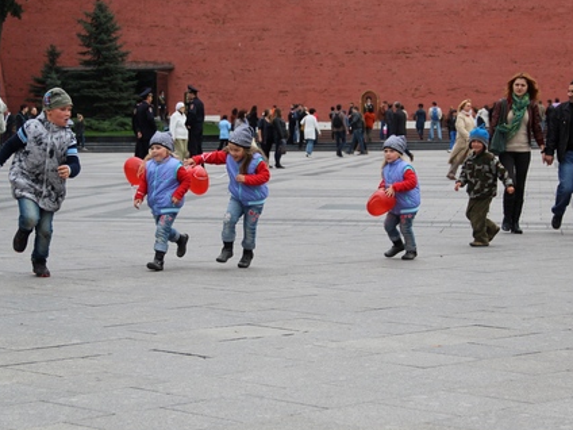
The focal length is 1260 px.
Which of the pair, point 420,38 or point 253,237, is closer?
point 253,237

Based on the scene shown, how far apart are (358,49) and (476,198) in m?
31.9

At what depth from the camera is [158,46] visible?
4343cm

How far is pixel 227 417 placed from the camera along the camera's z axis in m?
4.32

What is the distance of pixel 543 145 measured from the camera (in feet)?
38.8

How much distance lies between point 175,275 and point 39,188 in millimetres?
1056

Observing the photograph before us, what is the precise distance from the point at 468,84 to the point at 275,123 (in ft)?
59.8

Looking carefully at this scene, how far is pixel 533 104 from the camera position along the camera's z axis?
11826 mm

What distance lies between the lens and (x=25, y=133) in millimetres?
8244

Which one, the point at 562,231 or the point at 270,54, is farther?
the point at 270,54

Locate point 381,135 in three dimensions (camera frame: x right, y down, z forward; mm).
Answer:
(3000, -2490, 39579)

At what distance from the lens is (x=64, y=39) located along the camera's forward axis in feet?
145

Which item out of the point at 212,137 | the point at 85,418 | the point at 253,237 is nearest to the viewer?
the point at 85,418

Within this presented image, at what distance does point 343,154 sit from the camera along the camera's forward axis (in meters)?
32.9

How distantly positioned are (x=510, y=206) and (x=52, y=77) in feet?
105

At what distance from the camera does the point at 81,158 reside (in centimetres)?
2980

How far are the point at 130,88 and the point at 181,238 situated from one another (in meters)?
34.5

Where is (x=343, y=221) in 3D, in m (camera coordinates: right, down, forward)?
(0.57, 0.06, 12.43)

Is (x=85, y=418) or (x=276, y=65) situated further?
(x=276, y=65)

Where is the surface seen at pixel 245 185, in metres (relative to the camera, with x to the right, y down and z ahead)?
(-0.29, -0.21, 8.88)

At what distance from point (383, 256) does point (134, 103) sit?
111ft

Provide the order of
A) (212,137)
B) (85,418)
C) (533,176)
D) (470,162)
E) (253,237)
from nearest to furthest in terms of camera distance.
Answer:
(85,418) < (253,237) < (470,162) < (533,176) < (212,137)

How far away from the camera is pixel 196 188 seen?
8733 millimetres
